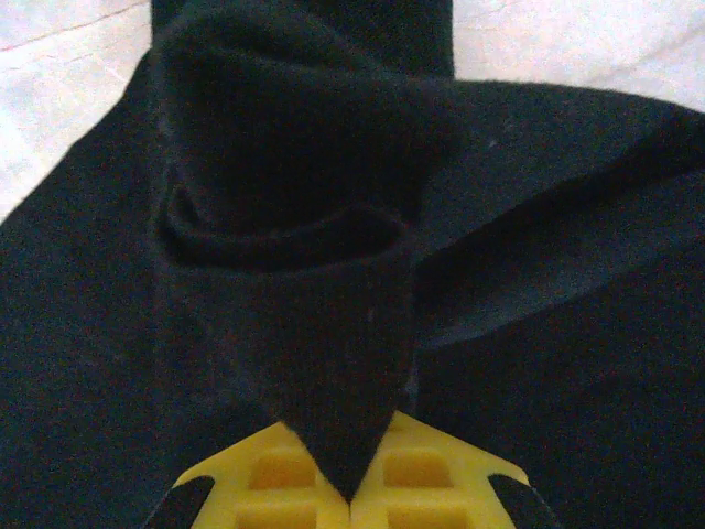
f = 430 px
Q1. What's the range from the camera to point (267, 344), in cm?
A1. Roughly 6.2 centimetres.

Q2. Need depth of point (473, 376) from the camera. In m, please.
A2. About 0.114 metres.

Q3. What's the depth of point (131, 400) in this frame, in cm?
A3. It's 12.9 centimetres away.

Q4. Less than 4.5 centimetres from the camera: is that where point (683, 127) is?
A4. no

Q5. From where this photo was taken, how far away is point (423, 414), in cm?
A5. 11.6 centimetres, roughly.

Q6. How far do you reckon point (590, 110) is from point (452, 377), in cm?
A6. About 7.8 centimetres, straight-line.

